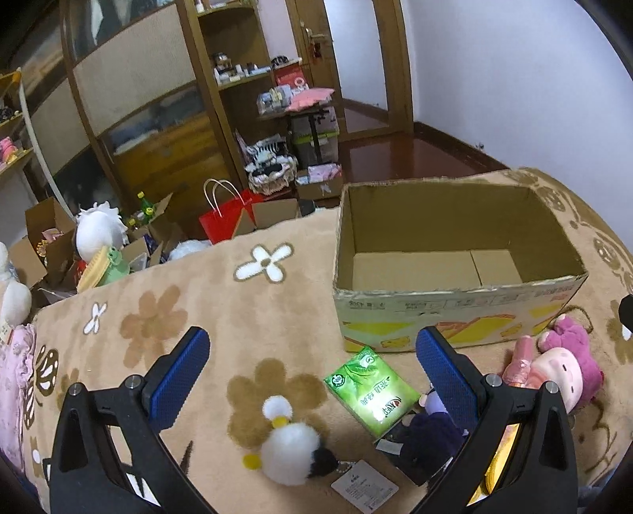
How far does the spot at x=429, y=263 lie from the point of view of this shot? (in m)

0.294 metres

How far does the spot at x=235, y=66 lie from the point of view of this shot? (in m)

0.979 metres

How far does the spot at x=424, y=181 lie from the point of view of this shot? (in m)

0.235 metres

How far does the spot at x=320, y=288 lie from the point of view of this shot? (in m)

0.309 metres

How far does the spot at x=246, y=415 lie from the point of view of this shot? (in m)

0.211 metres

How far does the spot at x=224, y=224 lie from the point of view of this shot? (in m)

0.789 metres

